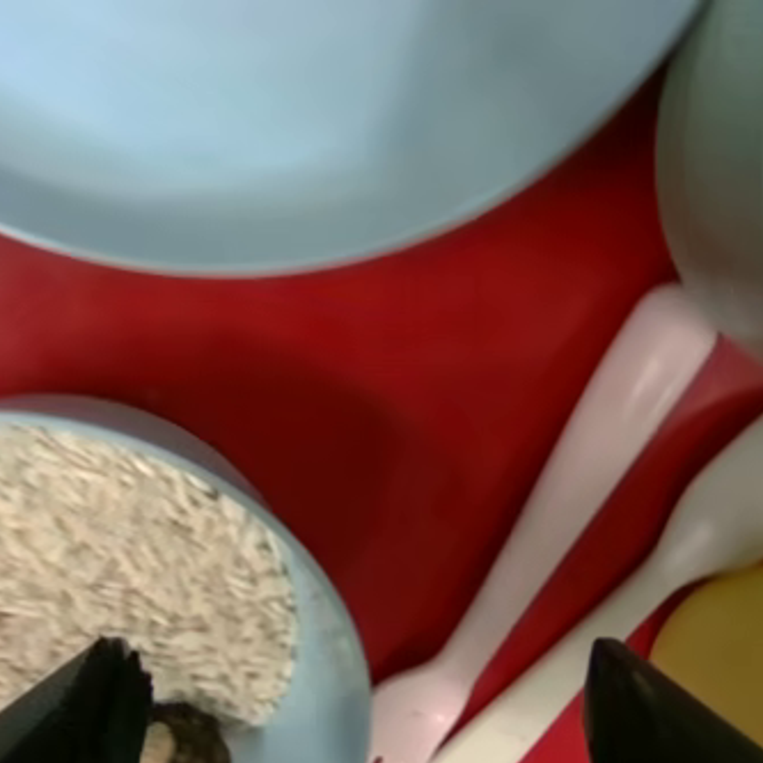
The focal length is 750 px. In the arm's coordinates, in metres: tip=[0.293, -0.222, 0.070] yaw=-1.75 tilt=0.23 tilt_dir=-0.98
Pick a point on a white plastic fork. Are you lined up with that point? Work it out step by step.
White plastic fork: at (663, 347)
Spot straight below the gripper: (305, 464)
Offset right in the image ≈ 0.084 m
Offset up in the image ≈ 0.025 m
Image right, in the arm's axes = (cos(yaw), sin(yaw)) = (cos(-1.75), sin(-1.75)) = (-0.178, -0.984)
Image up, in the arm's axes = (-sin(yaw), cos(yaw)) = (0.984, -0.178)
Move = offset right × image right + offset up × image up = 0.084 × (-0.178, -0.984) + 0.025 × (0.984, -0.178) = (0.010, -0.087) m
Goal = tip + move = (0.293, -0.222) + (0.010, -0.087) = (0.303, -0.309) m
Length of the move = √(0.010² + (-0.087)²) = 0.088 m
Lined up (within 0.02 m)? 0.088 ≥ 0.02, so no
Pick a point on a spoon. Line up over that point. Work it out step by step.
Spoon: at (754, 493)
Spot straight below the gripper: (305, 464)
Offset right in the image ≈ 0.114 m
Offset up in the image ≈ -0.013 m
Image right, in the arm's axes = (cos(yaw), sin(yaw)) = (cos(-1.75), sin(-1.75)) = (-0.178, -0.984)
Image up, in the arm's axes = (-sin(yaw), cos(yaw)) = (0.984, -0.178)
Move = offset right × image right + offset up × image up = 0.114 × (-0.178, -0.984) + (-0.013) × (0.984, -0.178) = (-0.033, -0.110) m
Goal = tip + move = (0.293, -0.222) + (-0.033, -0.110) = (0.260, -0.332) m
Length of the move = √((-0.033)² + (-0.110)²) = 0.115 m
Lined up already (within 0.02 m)? 0.115 ≥ 0.02, so no
